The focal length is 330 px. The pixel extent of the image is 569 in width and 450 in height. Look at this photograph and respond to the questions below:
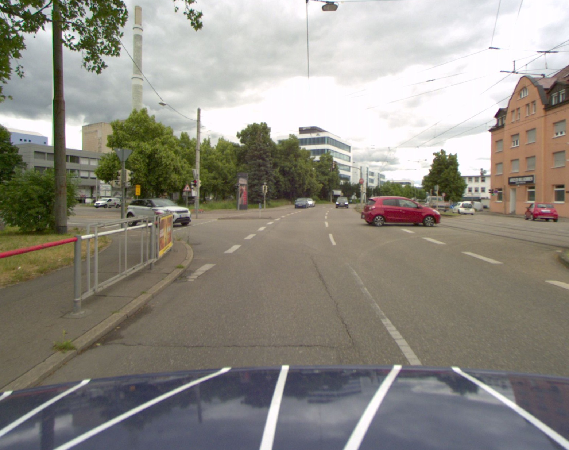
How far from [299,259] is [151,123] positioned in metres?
41.5

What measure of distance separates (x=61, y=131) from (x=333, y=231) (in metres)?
11.7

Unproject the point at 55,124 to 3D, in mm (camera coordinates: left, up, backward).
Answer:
(8332, 3649, -11855)

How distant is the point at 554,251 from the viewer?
995 cm

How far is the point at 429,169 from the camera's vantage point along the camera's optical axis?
74.9 metres

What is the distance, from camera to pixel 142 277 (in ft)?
22.0

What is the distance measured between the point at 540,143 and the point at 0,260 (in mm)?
46305

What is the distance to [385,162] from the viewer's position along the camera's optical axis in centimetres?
3634

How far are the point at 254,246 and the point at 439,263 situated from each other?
584 cm

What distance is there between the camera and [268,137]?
58.8m

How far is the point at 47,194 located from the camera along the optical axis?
42.5 feet

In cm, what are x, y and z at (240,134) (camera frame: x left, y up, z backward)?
(811, 1655, -5938)

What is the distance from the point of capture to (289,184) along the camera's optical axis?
63167 millimetres

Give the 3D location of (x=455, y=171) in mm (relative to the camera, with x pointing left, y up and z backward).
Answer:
(-37300, 11750, -71570)

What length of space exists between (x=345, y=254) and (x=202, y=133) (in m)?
36.3

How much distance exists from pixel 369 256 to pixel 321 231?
6639 mm

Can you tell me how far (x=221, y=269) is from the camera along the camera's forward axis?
812 centimetres

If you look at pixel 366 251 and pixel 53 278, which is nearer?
pixel 53 278

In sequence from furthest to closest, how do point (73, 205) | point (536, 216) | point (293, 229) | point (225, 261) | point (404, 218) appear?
point (536, 216) → point (293, 229) → point (404, 218) → point (73, 205) → point (225, 261)

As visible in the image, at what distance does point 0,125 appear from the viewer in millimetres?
21952

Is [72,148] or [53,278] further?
[72,148]

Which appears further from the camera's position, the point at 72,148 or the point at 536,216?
the point at 72,148

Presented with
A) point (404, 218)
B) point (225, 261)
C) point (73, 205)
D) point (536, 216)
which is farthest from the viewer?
point (536, 216)
